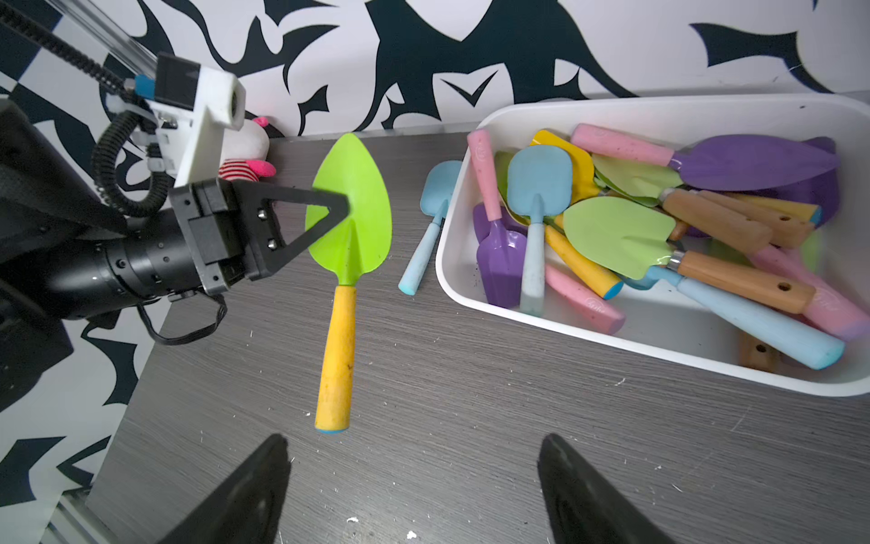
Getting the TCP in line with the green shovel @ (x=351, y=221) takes 6 cm to the left and 1 cm up.
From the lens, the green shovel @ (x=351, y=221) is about 24 cm away.
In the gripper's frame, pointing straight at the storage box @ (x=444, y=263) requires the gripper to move down.
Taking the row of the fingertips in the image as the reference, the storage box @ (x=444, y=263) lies above it.
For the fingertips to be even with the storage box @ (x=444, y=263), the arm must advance 25 cm.
